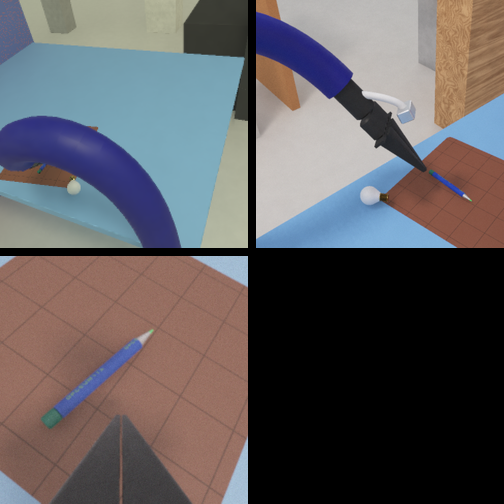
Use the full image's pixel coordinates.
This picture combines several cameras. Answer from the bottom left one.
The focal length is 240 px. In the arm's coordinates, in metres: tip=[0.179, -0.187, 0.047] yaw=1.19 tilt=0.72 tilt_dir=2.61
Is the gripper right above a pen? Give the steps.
Pen: at (93, 382)
Going straight down, the gripper lands at: (111, 440)
Offset right in the picture ≈ -0.016 m
Offset up in the picture ≈ 0.040 m
Picture right, in the arm's axes = (cos(yaw), sin(yaw)) = (cos(1.19), sin(1.19)) = (0.372, 0.928)
Picture up, in the arm's axes = (-sin(yaw), cos(yaw)) = (-0.928, 0.372)
Move = offset right × picture right + offset up × picture up = -0.016 × (0.372, 0.928) + 0.040 × (-0.928, 0.372) = (-0.043, 0.000) m
Goal = tip + move = (0.179, -0.187) + (-0.043, 0.000) = (0.136, -0.187) m
Distance to move = √((-0.043)² + 0.000²) = 0.043 m
Lined up (within 0.02 m)? 0.043 ≥ 0.02, so no
